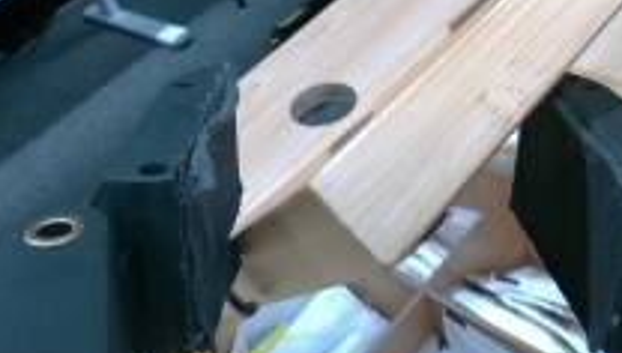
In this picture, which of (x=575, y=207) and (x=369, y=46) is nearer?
(x=575, y=207)

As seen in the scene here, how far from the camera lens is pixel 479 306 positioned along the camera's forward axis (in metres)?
0.249

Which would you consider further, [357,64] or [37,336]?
[357,64]

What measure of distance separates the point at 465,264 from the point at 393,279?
0.101ft

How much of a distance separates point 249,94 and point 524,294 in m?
0.301

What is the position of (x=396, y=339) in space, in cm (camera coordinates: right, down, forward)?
(3.2, 6.1, 24.5)

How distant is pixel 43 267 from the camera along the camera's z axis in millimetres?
65

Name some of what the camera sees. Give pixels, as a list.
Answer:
- lid (536, 31)

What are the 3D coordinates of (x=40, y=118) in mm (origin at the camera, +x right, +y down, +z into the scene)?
(-741, -162, 1794)

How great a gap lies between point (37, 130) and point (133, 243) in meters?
1.831

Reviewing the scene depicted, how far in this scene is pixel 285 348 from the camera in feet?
0.914

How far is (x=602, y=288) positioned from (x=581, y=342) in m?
0.167

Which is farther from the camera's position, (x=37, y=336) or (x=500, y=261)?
(x=500, y=261)

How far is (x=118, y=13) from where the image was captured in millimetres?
2023

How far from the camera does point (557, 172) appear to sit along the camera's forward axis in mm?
92

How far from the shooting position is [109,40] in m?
2.007

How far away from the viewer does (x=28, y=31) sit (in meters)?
2.149

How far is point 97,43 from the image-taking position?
79.35 inches
